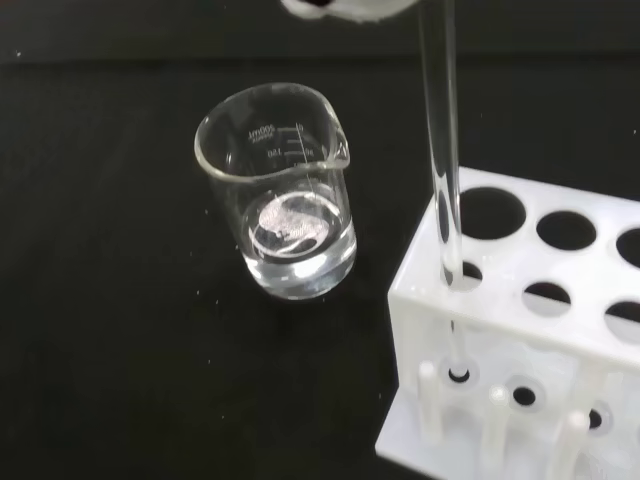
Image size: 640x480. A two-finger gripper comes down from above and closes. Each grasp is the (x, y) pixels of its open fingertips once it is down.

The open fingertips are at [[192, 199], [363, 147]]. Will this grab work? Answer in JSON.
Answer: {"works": true}

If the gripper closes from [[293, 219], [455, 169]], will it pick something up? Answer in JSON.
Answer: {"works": false, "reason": "finger_hits_object"}

